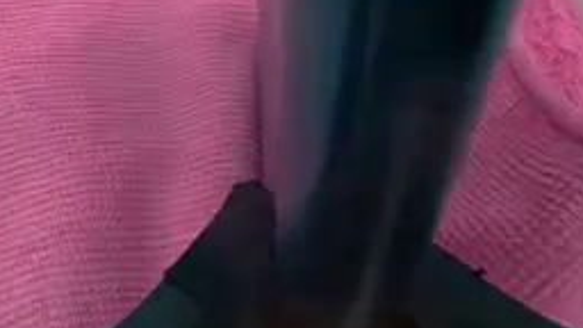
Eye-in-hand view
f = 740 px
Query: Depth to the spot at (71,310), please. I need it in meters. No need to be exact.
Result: 0.15
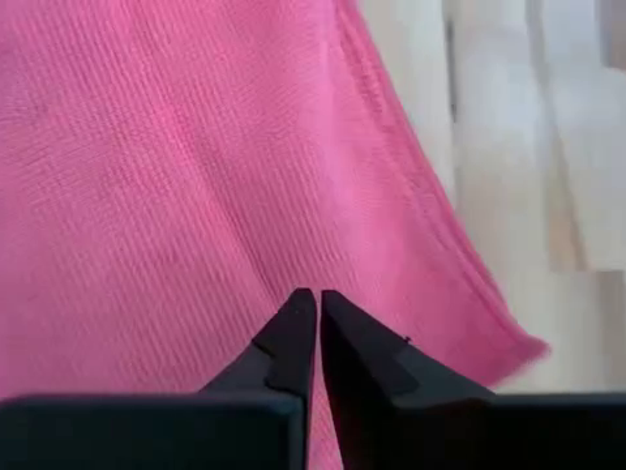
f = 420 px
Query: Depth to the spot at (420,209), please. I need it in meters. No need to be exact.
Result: 0.15
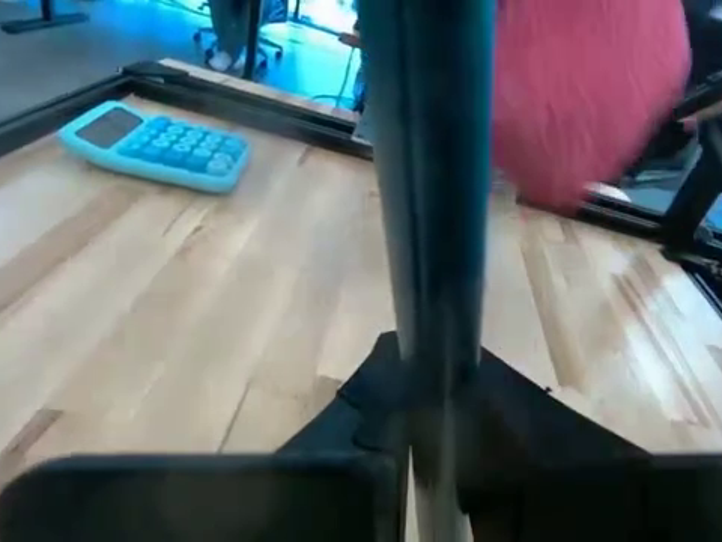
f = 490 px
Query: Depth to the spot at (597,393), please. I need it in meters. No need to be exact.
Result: 0.36
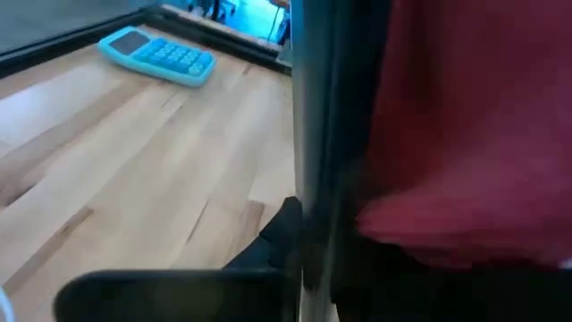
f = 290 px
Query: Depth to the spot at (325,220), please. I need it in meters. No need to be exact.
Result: 0.07
